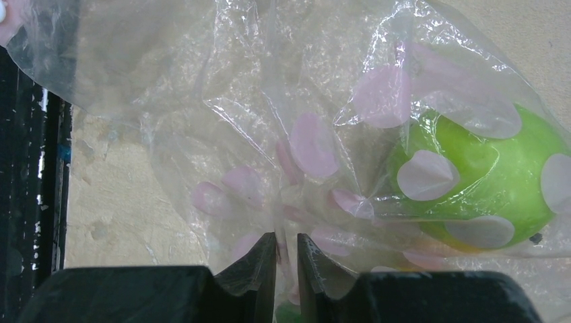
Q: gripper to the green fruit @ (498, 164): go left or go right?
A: Hmm, right.
